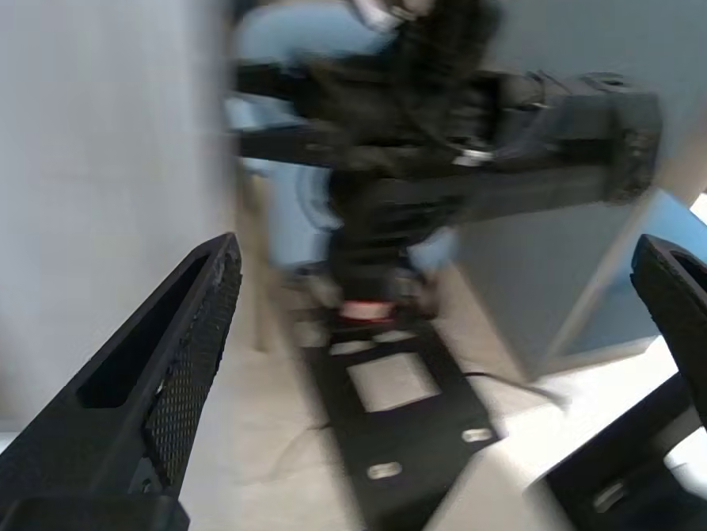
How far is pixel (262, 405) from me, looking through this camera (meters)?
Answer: around 1.406 meters
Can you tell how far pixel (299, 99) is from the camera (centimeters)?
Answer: around 41.0 centimeters
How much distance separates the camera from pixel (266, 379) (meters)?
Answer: around 1.467 meters
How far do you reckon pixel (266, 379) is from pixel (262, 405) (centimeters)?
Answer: around 8.3 centimeters
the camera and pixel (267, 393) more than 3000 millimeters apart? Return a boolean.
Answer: false
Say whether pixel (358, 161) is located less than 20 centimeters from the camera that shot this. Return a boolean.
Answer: false
